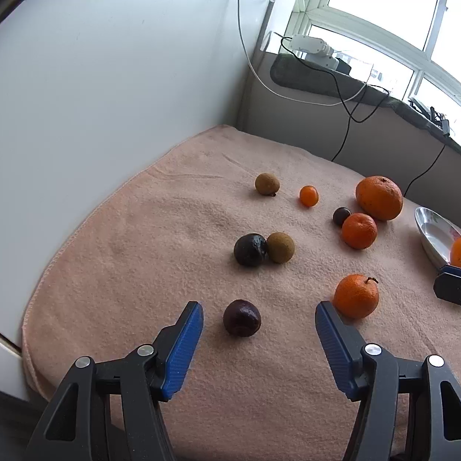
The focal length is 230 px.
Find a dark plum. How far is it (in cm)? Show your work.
Pixel: (241, 317)
Endpoints: (222, 318), (261, 318)
Size in pixels = 261 - 222 = 39 px
True size: about 2.4 cm
Depth = focal length * true size / size in pixels = 230 * 2.4 / 39 = 14.2 cm
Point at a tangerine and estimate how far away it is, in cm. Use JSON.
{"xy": [357, 295], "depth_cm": 15.7}
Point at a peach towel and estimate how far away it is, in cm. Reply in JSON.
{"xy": [123, 281], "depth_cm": 14.3}
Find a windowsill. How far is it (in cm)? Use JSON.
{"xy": [311, 77], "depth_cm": 41.9}
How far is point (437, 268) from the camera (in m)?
0.26
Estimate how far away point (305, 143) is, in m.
0.53
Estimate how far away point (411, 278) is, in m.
0.23
